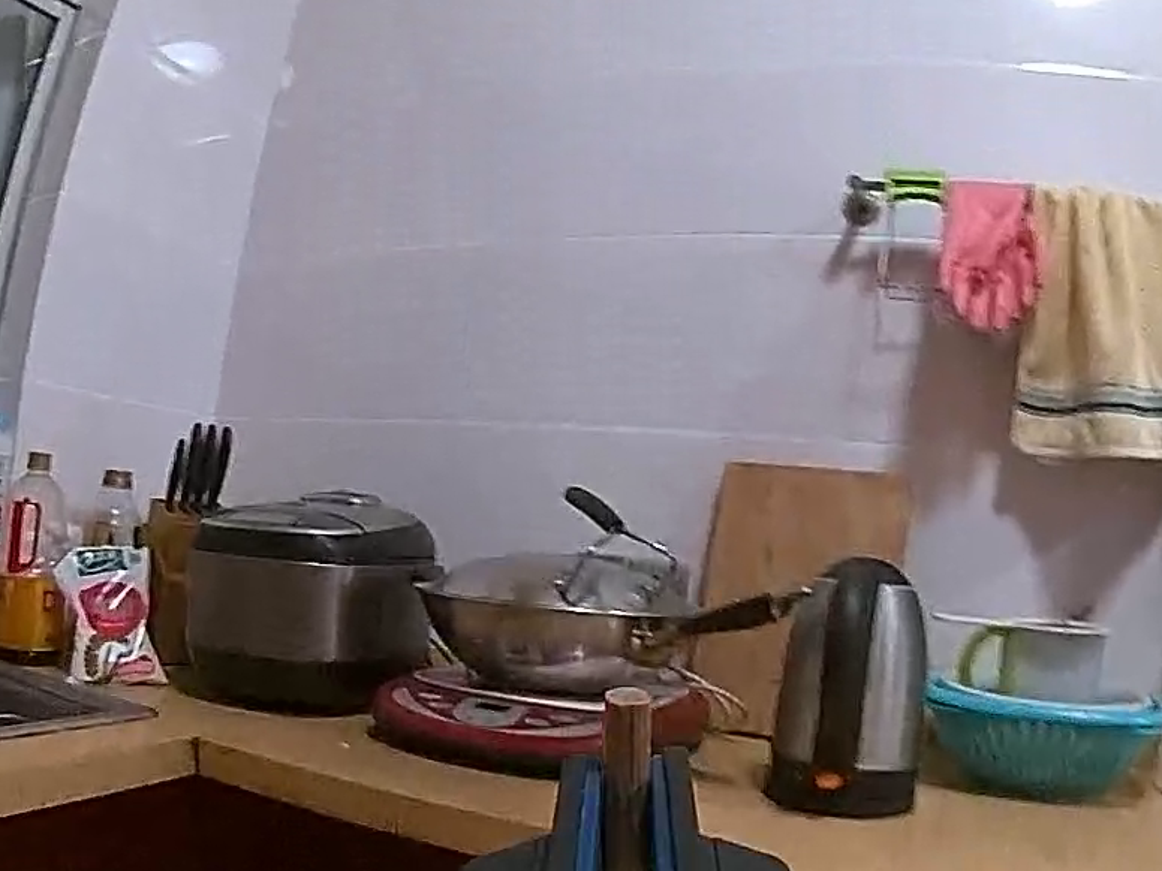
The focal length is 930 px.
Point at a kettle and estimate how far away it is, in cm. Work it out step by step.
Pixel: (854, 660)
Opposite edges: (781, 679), (922, 693)
Size in pixels = √((922 - 781)² + (693 - 679)²) = 142 px
Actual size ≈ 13.0 cm
Depth = focal length × actual size / size in pixels = 930 × 13.0 / 142 = 85.1 cm
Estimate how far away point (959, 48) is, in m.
1.16
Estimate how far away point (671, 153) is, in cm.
129.9
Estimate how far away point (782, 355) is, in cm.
123.5
